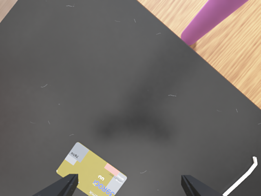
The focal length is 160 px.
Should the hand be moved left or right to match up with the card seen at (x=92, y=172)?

left

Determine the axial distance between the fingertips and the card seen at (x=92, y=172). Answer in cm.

6.3 centimetres

